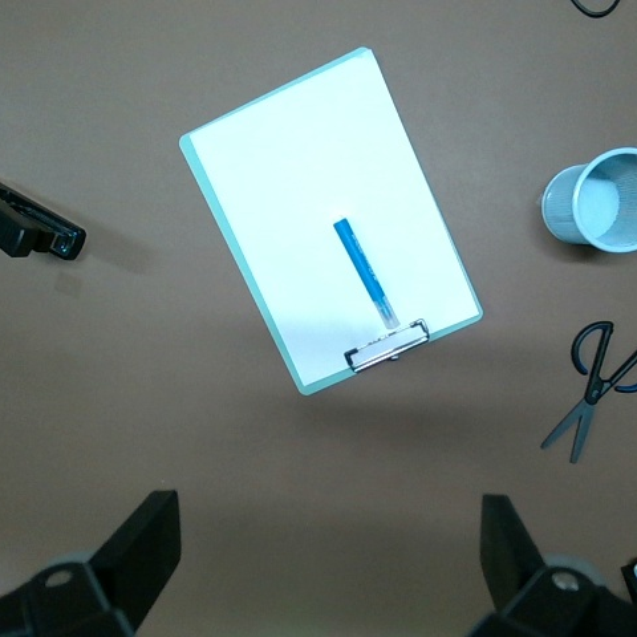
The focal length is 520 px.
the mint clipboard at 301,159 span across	22.2 centimeters.
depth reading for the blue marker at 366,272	54.6 centimeters.
